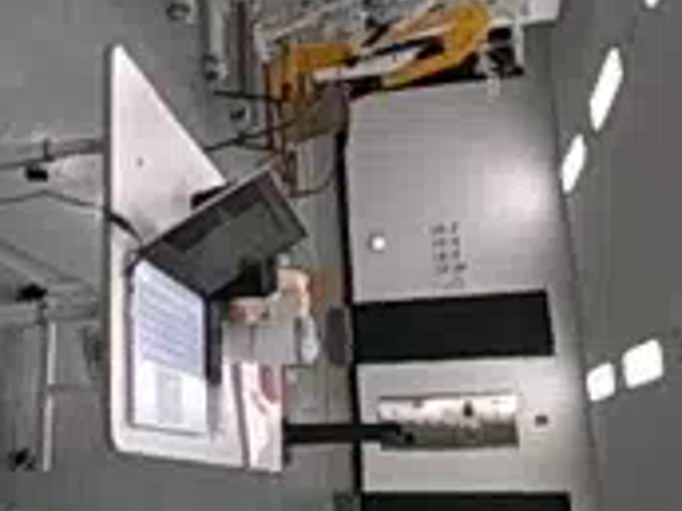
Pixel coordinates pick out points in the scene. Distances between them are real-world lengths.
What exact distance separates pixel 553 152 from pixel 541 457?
3275mm

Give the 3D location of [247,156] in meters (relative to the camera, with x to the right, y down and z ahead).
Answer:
(-0.614, -0.636, 5.514)

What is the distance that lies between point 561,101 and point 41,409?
27.215 ft

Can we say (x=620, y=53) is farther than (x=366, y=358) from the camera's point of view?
No

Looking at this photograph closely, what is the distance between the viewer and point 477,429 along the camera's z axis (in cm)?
993.4

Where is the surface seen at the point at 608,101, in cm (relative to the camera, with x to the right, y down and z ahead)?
(221.4, -132.5, 789.6)

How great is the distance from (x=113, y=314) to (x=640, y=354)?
23.237ft

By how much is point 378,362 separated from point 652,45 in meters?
4.652

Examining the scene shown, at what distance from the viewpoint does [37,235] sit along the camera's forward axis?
8.307 ft

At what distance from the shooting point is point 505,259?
386.94 inches

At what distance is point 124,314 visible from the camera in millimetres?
1150

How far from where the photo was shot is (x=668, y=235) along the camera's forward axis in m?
6.584

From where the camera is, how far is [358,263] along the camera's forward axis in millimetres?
9952

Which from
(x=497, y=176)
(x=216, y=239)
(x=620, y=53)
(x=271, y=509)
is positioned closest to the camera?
(x=216, y=239)

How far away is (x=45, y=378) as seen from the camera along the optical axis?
2.275m

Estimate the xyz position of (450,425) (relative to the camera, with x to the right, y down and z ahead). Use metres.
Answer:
(1.139, 1.889, 9.962)

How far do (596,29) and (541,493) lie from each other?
189.84 inches

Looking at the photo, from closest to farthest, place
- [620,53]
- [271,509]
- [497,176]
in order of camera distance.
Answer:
[271,509] < [620,53] < [497,176]

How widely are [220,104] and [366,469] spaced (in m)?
6.257

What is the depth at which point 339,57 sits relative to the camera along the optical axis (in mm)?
6709

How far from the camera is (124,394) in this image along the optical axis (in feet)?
3.712

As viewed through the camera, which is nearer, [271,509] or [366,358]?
[271,509]
